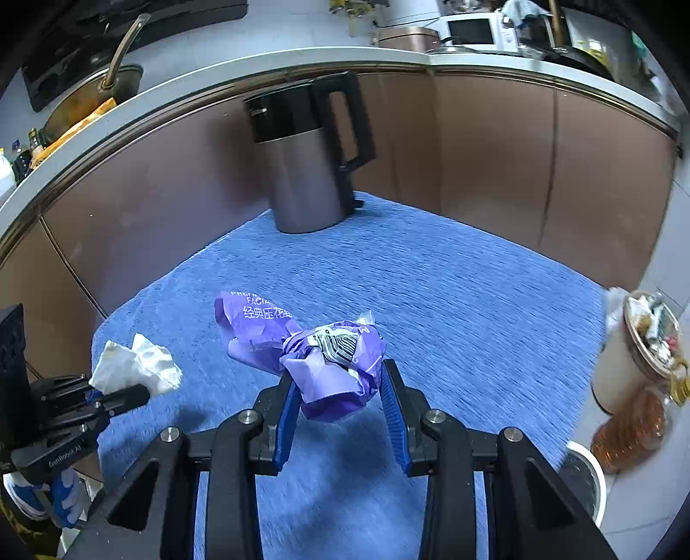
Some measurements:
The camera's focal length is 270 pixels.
Locate the crumpled purple wrapper and estimate the distance from the camera (centimeters). Write "n/a" for anything that's not in the picture.
(319,358), 10.5 cm
Does this frame include the tissue? Write 1 for yes and 0 for no.
1
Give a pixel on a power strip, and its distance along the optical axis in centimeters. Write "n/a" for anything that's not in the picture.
n/a
Tell me how far into the scene the spot at (326,410) sits, measured from the camera.
10.6 cm
From where the camera is, is the spot at (528,369) the more distant one compared to the spot at (283,521)? Write 1 for yes and 0 for no.
1
